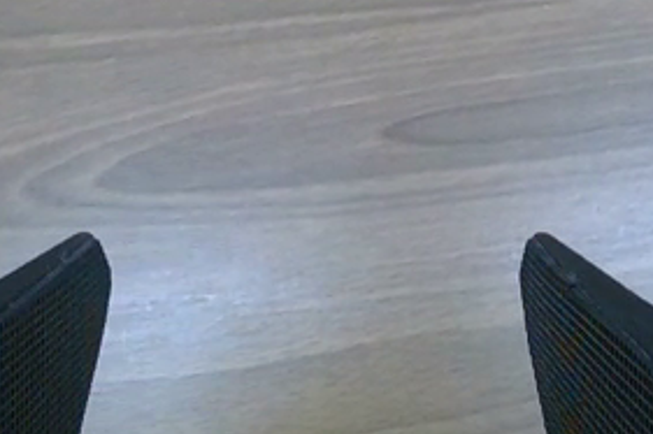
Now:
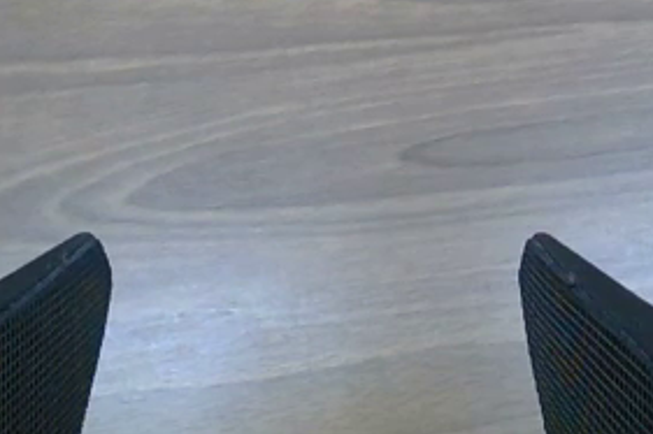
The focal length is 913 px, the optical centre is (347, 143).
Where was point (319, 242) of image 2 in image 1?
[298, 225]
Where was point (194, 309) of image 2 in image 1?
[167, 296]
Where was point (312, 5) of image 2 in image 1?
out of view
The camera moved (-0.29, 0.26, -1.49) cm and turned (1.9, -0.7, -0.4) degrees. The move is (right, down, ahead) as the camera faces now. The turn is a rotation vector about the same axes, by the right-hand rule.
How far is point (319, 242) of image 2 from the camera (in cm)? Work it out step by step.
Match in image 1: (298, 225)
Lens distortion: small
With the camera's turn undone = (298, 225) rotated by (-1.9, 0.7, 0.4) degrees = (308, 255)
Shift in y = 255 - 242 = 13 px
Pixels from centre = 255 - 143 = 112 px
Depth = (focal length · move down - pixels from centre · move ahead) / shift = (913 · 0.26 - 112 · (-1.49)) / 13 = (237.38 - (-166.88)) / 13 = 404.26 / 13 = 31.1 cm
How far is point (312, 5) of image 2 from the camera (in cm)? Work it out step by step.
Match in image 1: out of view, so can't triangulate
Depth ≈ 33.1 cm
